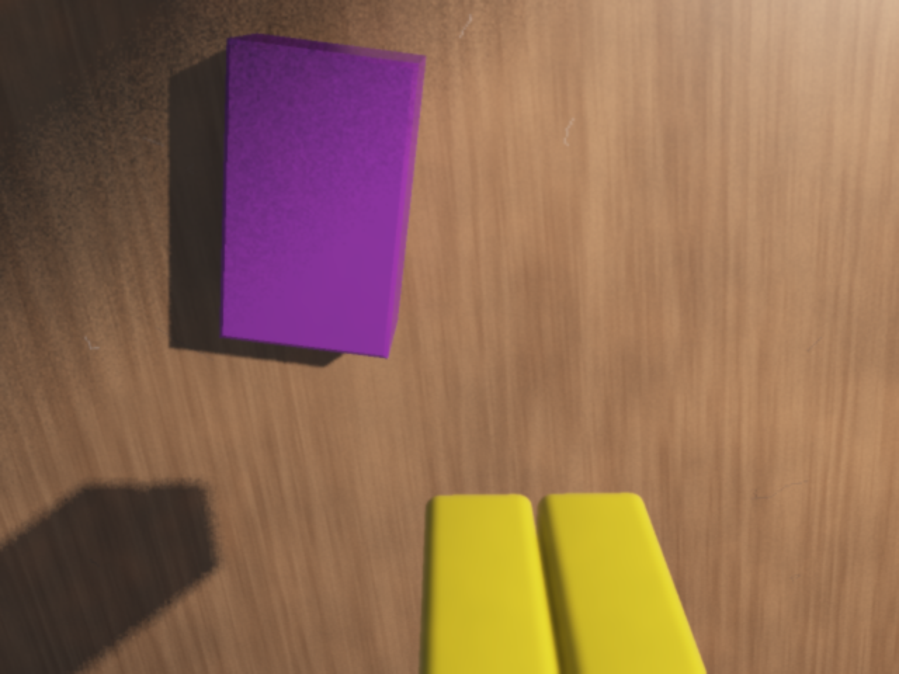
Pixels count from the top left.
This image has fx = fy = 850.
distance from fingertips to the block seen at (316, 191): 10 cm
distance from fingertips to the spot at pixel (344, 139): 10 cm
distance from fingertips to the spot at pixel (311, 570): 15 cm
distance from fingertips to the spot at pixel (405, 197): 10 cm
